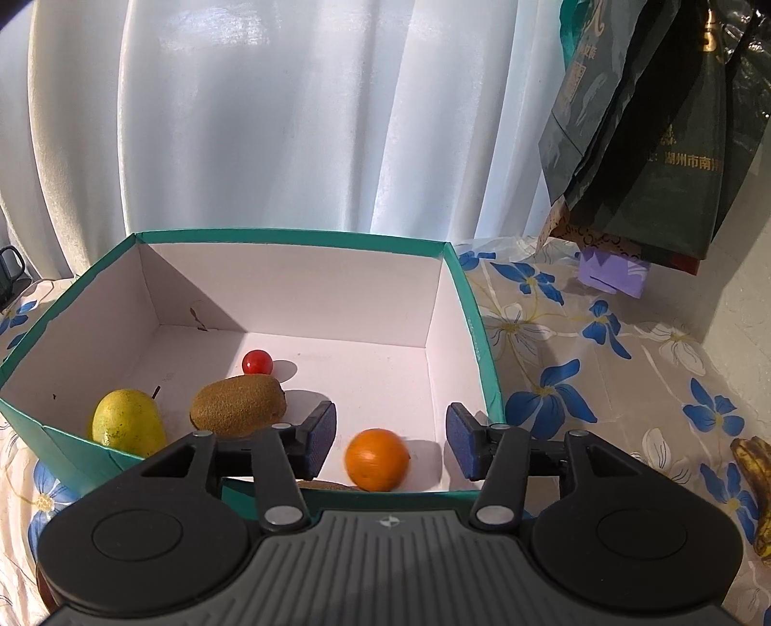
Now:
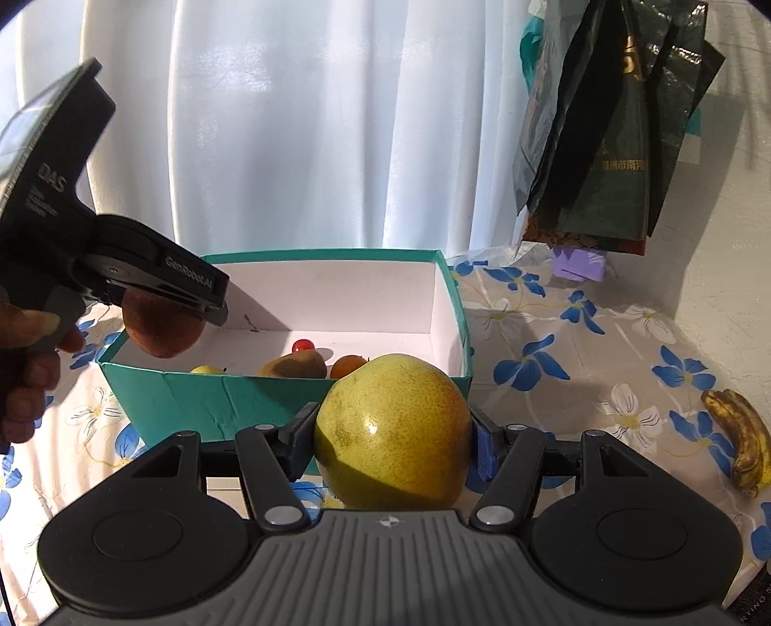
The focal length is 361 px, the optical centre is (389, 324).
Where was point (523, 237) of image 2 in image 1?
[550, 233]
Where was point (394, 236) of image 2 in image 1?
[385, 214]
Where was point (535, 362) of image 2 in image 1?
[558, 399]
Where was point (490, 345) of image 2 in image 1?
[501, 368]
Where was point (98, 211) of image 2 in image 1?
[39, 173]
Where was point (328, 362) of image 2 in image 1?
[287, 385]
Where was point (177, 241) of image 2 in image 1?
[124, 211]
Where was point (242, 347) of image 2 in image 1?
[184, 352]
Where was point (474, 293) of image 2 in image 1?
[481, 294]
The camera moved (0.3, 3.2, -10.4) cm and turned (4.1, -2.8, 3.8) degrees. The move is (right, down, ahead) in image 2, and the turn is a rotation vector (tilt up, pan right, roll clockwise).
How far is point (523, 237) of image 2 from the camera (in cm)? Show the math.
Match in image 1: (550, 233)
Lens distortion: too large to triangulate
Estimated depth ~ 45.9 cm
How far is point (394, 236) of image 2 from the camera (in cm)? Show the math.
Match in image 1: (385, 214)
Lens distortion: small
Corrected for the turn = (385, 214) rotated by (-4.1, 2.8, -3.8) degrees = (396, 242)
Disparity in y = 242 - 236 = 6 px, too small to triangulate
Estimated depth ~ 59.1 cm
